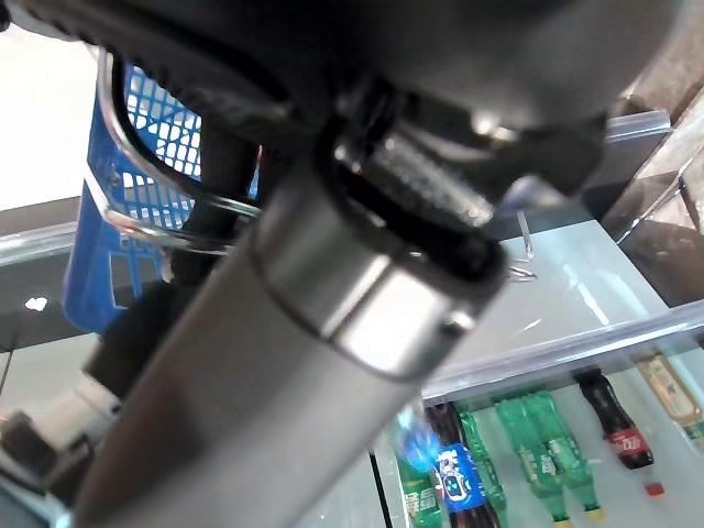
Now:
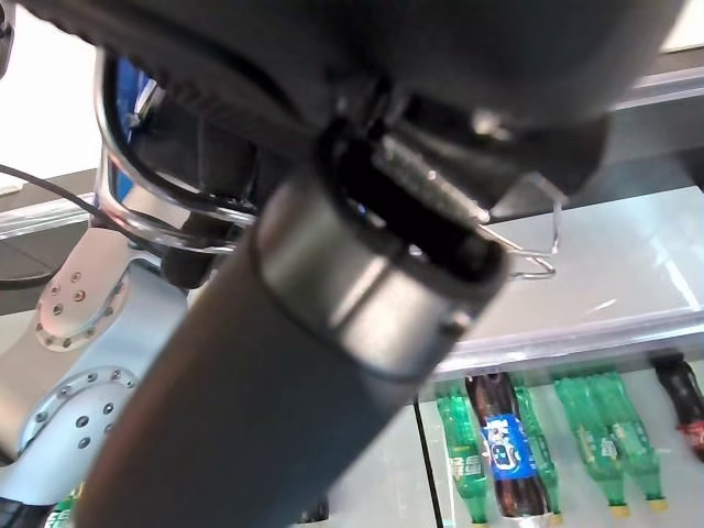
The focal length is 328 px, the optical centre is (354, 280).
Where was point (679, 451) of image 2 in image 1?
[607, 460]
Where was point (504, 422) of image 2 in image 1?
[453, 453]
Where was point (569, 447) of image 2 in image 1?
[514, 466]
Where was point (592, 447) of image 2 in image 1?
[533, 465]
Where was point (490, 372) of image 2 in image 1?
[437, 403]
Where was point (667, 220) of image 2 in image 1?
[574, 249]
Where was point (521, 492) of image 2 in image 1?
[475, 522]
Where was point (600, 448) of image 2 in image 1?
[540, 465]
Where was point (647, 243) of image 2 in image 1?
[560, 270]
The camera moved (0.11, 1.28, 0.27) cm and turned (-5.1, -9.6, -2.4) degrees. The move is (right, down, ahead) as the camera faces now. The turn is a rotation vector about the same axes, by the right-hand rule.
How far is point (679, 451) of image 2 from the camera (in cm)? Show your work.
Match in image 1: (607, 460)
Lens distortion: too large to triangulate
Depth by eye ≈ 57.1 cm
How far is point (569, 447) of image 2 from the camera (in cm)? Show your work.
Match in image 1: (514, 466)
Lens distortion: small
With the camera's turn undone = (514, 466) rotated by (5.1, 9.6, 2.4) degrees = (570, 453)
Shift in y = 453 - 447 = 6 px, too small to triangulate
Depth by eye ≈ 60.4 cm
